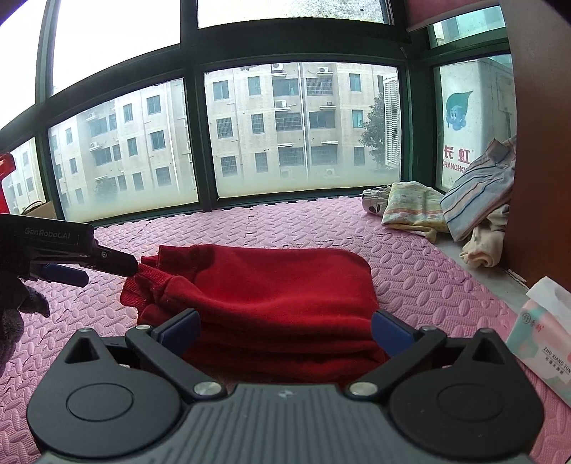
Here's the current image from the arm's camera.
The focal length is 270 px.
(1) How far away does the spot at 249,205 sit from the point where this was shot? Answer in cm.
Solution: Approximately 72.3 centimetres.
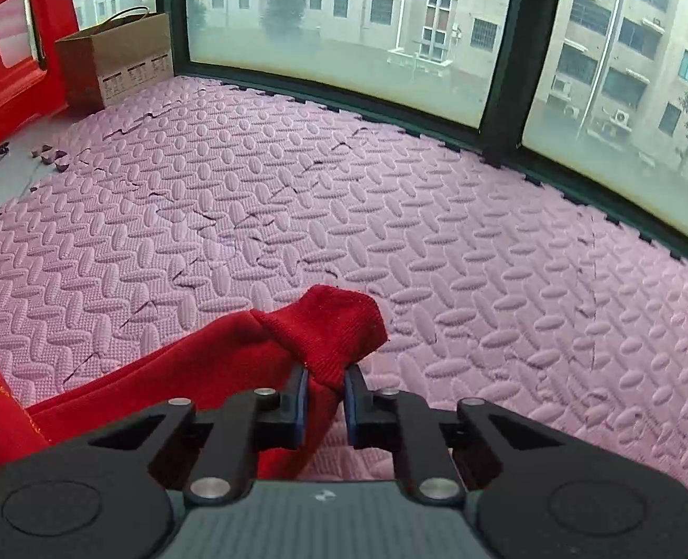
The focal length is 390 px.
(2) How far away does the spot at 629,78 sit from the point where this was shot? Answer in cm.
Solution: Approximately 33.2 centimetres.
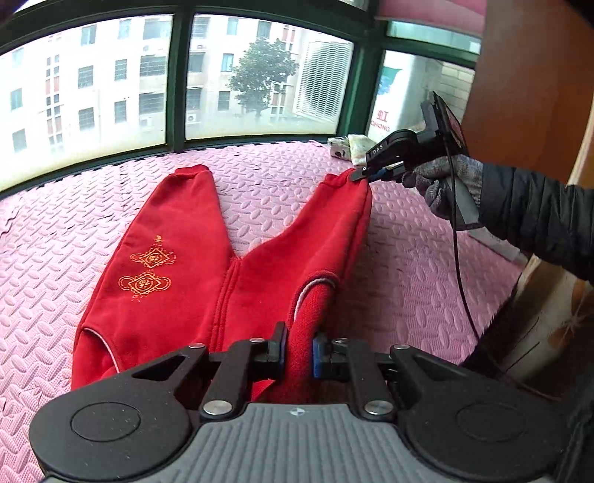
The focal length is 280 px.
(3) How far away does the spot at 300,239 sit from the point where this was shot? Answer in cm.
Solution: Approximately 34.2 centimetres.
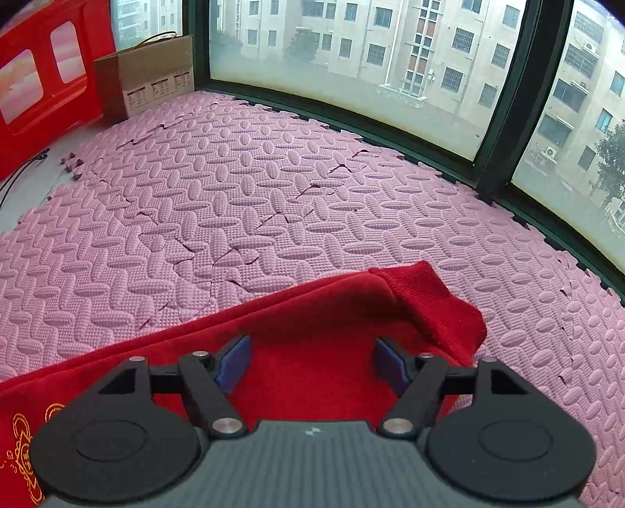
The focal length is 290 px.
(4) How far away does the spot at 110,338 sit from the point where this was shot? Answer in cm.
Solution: Approximately 15.7 centimetres.
